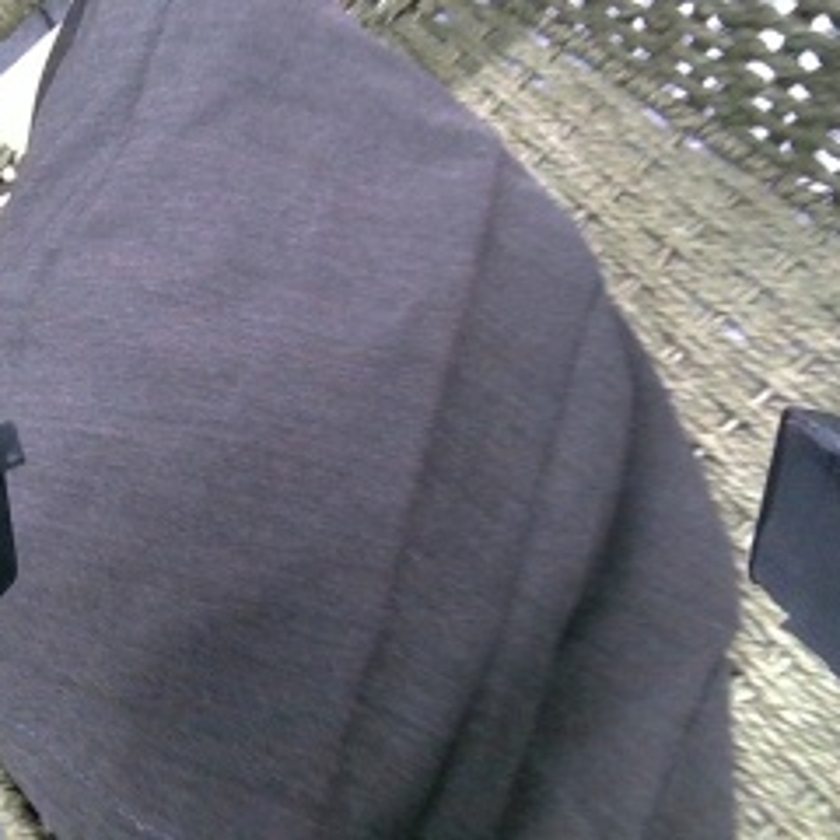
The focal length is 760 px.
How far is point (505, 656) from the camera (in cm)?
13.5
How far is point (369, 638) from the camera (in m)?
0.116
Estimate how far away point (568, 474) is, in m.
0.152
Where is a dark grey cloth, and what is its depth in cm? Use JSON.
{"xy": [365, 628], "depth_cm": 11.7}
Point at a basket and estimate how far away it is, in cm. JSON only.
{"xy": [817, 201], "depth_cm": 21.2}
